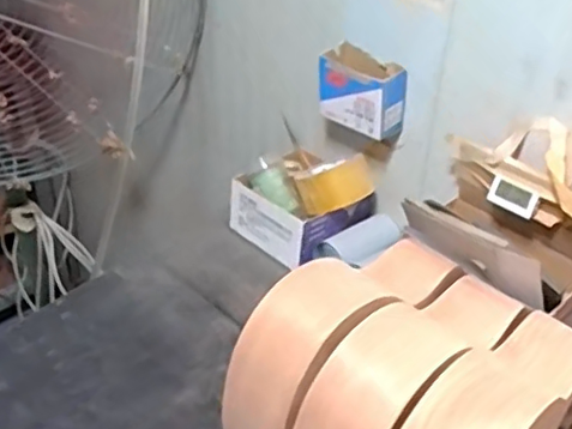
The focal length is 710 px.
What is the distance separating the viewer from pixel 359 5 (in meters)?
0.909

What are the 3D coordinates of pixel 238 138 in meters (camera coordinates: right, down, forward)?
(-0.083, -0.132, 1.226)

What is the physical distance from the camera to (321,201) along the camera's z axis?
97.1cm

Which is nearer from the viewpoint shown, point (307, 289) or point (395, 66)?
point (307, 289)

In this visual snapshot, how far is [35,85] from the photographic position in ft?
3.737

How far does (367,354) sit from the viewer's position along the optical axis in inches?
22.88

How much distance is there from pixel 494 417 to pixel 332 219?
1.521ft

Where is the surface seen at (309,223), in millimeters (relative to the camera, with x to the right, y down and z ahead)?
(32, 12, 941)

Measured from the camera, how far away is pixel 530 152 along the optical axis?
796mm

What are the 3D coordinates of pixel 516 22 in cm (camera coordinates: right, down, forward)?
(24.7, -20.7, 75.6)

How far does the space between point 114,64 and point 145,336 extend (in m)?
0.448

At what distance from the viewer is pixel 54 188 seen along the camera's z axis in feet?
5.301

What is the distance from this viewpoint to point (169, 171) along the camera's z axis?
55.16 inches

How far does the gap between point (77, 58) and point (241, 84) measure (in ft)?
0.860

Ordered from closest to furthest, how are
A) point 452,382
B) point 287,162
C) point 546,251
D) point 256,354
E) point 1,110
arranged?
point 452,382
point 256,354
point 546,251
point 287,162
point 1,110

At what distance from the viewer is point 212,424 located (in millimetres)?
778

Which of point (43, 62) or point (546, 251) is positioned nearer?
point (546, 251)

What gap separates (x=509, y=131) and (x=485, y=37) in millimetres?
108

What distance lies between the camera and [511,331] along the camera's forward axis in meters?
0.684

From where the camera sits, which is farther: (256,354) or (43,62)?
(43,62)

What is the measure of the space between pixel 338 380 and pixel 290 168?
51.6cm

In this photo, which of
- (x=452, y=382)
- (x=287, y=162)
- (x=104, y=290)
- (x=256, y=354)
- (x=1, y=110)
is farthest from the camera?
(x=1, y=110)

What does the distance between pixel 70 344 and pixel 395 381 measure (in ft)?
1.519
